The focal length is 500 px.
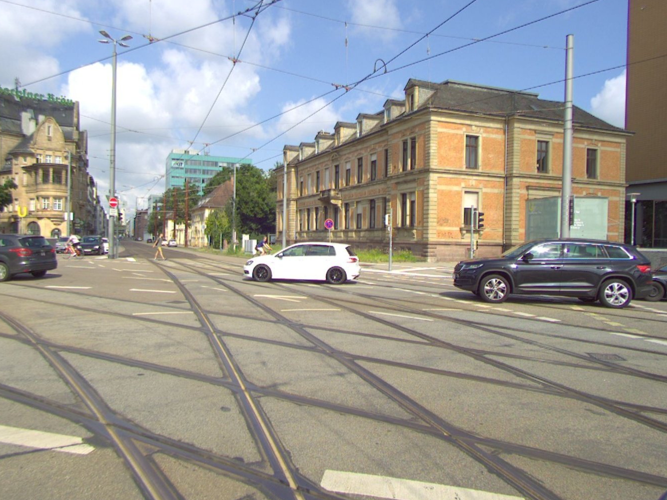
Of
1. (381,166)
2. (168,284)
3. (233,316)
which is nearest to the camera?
(233,316)

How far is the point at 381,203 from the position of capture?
145 feet

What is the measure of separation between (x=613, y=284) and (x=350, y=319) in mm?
7299

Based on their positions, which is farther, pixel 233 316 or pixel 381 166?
pixel 381 166

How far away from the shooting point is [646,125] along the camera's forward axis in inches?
2045

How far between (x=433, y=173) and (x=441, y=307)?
2653 centimetres

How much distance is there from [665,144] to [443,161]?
89.0 feet

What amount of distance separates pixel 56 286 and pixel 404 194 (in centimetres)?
3049

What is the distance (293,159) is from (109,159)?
112ft

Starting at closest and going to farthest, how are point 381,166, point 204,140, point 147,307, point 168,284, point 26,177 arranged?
point 147,307 < point 168,284 < point 204,140 < point 381,166 < point 26,177

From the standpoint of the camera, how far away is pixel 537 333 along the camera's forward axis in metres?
8.46

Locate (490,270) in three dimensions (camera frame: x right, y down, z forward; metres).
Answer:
(3.99, 0.50, 13.24)

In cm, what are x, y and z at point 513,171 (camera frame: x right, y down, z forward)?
(1339, -565, 3866)

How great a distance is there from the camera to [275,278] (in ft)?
60.3

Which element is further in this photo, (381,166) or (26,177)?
(26,177)

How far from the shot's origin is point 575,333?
343 inches

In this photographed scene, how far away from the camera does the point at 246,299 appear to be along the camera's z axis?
11.8 m

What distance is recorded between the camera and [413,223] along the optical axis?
39.0 m

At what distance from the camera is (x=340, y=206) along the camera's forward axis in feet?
169

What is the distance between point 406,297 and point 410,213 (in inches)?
1046

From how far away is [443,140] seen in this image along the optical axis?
121 ft

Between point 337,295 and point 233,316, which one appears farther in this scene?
point 337,295

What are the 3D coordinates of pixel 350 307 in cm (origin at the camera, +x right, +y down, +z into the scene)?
(35, 121, 1107)
